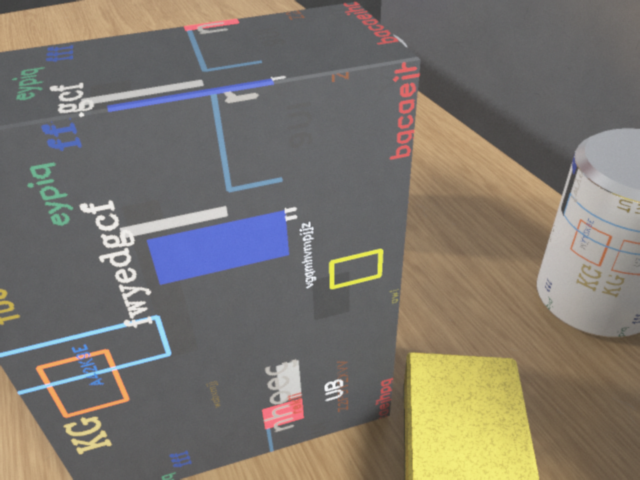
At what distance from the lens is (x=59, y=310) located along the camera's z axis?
20.7cm

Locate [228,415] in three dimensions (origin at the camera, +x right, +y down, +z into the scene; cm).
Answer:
(-4.4, 8.4, 27.7)

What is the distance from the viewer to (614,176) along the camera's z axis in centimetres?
30.3

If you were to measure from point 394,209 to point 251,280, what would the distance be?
0.205ft

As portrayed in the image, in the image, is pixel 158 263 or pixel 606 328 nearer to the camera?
pixel 158 263

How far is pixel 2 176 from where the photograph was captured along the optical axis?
170 millimetres

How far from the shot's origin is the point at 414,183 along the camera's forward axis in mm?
493

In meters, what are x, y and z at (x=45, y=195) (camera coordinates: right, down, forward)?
(-0.084, -0.014, 0.178)

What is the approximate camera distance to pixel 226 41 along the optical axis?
203mm

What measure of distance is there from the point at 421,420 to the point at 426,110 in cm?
38.0

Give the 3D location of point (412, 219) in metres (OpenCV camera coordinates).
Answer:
(0.073, -0.016, 0.456)

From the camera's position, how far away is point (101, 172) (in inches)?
7.02

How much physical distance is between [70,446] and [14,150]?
0.149 meters

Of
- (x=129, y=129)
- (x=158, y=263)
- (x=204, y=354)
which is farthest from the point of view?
(x=204, y=354)

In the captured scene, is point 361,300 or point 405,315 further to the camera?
point 405,315

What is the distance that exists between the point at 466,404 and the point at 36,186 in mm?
224

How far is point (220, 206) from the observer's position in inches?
7.87

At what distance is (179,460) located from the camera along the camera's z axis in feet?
0.944

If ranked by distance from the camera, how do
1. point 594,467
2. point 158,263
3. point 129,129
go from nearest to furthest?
point 129,129, point 158,263, point 594,467

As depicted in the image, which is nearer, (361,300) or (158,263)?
(158,263)

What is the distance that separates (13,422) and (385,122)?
27.6 cm

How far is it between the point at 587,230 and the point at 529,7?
572 mm

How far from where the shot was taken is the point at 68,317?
0.210 metres
